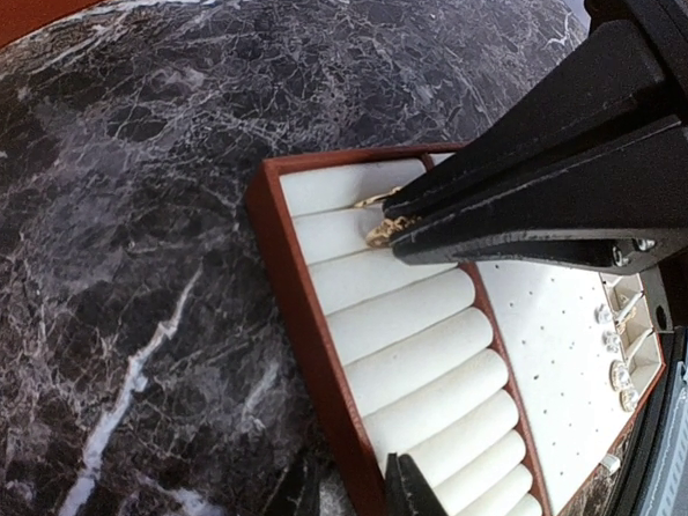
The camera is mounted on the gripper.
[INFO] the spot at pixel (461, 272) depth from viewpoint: 12.7 centimetres
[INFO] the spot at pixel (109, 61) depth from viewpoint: 11.4 centimetres
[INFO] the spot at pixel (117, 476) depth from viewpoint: 8.4 centimetres
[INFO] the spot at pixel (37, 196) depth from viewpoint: 9.3 centimetres
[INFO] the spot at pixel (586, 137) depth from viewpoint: 7.5 centimetres
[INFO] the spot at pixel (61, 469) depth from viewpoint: 7.7 centimetres
